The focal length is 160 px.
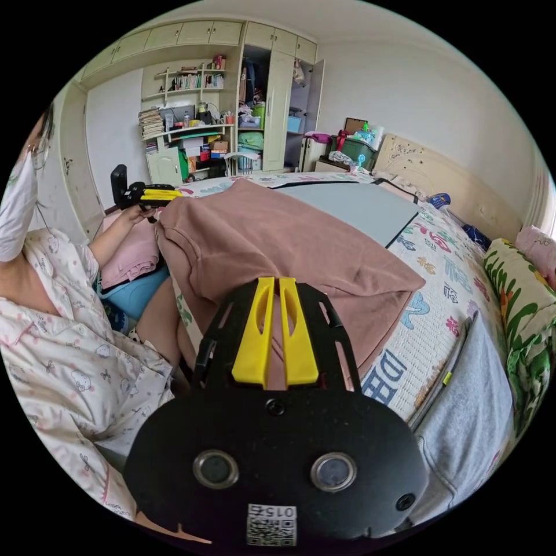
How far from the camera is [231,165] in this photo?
202.9 centimetres

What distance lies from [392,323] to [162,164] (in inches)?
107.00

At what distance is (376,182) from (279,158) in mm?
1917

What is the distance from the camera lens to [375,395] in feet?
0.545

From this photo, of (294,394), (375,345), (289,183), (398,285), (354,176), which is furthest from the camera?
(354,176)

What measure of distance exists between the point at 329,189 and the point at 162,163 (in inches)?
89.18

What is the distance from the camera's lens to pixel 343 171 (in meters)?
1.595

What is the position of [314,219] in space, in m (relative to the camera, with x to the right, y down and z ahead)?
(0.096, -0.162, 0.395)

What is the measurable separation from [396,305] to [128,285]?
852 millimetres

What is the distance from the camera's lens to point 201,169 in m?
2.128

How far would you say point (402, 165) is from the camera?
1.377 m

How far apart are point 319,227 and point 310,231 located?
1.29 inches

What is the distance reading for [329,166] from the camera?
171.3cm

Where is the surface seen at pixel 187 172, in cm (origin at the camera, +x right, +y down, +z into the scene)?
(-135.2, -167.7, 195.1)

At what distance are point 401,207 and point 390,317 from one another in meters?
0.925

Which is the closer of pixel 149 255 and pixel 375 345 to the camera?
pixel 375 345

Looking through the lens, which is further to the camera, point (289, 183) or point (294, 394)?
point (289, 183)

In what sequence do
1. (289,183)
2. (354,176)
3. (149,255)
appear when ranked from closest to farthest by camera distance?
(149,255) < (289,183) < (354,176)

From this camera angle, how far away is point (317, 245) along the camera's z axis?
32.6cm

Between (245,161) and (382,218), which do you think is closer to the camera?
(382,218)

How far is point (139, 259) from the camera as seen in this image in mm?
492

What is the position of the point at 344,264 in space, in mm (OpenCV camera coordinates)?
(131, -35, 297)

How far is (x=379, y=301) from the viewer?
0.261 metres
